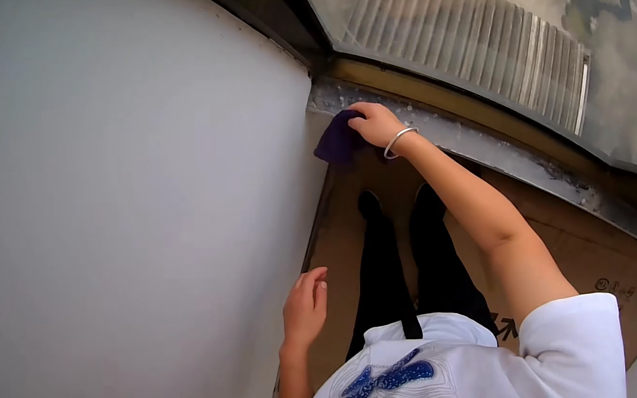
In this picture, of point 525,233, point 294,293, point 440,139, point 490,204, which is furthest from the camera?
point 440,139

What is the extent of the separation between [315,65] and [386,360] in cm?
50.4

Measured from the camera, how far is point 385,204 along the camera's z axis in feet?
4.239

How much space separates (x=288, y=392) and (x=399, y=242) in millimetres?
891

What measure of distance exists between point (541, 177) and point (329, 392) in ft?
1.977

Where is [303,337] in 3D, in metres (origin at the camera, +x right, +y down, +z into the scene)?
(-0.027, 0.214, 0.422)

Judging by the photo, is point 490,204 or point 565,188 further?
point 565,188

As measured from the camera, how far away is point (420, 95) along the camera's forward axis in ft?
1.739

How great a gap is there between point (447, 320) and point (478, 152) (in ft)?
1.123

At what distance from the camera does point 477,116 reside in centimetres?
51.5

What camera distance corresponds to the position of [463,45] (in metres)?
3.808

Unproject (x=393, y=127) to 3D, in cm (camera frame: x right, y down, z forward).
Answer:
(11.0, -10.6, 41.9)

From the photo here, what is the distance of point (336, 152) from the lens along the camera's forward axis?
0.509 meters

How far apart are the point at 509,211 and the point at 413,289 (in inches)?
22.63

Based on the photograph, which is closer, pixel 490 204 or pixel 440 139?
pixel 490 204

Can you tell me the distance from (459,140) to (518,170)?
0.156 meters

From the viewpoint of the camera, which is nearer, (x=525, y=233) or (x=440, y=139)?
(x=525, y=233)

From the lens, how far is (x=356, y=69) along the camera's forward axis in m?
0.532

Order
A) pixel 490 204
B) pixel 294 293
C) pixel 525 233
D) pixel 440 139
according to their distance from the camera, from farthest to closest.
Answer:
pixel 440 139 → pixel 294 293 → pixel 490 204 → pixel 525 233

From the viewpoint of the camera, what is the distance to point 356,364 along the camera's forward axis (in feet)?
1.239

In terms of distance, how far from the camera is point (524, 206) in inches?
44.87

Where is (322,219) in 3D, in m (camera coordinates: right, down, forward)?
(0.018, 0.093, 1.362)

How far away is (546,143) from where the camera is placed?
19.06 inches
